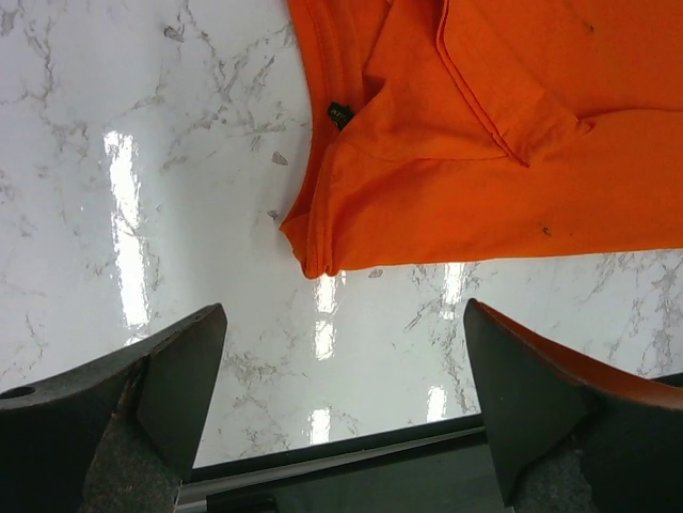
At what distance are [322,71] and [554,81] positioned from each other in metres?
0.175

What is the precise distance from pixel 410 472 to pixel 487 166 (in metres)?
0.267

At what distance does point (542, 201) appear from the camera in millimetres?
325

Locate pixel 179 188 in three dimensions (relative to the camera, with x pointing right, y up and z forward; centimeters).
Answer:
(-9.7, 4.0, 24.1)

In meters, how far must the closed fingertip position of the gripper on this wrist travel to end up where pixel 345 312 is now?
0.153

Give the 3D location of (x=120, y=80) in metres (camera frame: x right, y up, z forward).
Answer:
(-0.119, 0.093, 0.217)

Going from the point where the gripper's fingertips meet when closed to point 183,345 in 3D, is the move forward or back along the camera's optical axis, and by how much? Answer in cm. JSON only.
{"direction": "back", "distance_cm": 3.9}

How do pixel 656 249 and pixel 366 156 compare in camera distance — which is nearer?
pixel 366 156

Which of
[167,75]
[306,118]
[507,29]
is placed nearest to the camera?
[167,75]

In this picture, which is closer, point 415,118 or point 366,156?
point 366,156

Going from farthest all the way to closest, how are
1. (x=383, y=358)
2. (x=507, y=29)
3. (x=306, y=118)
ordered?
(x=383, y=358)
(x=507, y=29)
(x=306, y=118)

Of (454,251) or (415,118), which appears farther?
(454,251)

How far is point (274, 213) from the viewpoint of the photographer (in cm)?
26.4

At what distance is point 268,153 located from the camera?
25.2cm

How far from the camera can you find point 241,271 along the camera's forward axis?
0.267 metres

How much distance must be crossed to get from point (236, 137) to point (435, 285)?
0.585 feet

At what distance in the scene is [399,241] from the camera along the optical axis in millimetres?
282

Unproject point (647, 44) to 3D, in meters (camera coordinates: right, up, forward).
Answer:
(0.231, 0.165, 0.319)

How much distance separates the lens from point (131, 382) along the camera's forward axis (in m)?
0.084

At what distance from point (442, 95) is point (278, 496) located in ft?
1.046

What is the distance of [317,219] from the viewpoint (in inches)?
9.46

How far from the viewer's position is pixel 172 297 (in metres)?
0.257

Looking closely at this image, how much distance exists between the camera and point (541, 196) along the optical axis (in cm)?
32.3

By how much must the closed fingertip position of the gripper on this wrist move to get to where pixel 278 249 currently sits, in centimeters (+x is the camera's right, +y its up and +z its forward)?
(-4.3, 2.4, 12.2)

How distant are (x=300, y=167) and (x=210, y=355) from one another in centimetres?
15.6

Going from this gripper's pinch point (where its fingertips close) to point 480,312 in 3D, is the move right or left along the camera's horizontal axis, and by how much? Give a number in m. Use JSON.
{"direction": "right", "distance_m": 0.044}
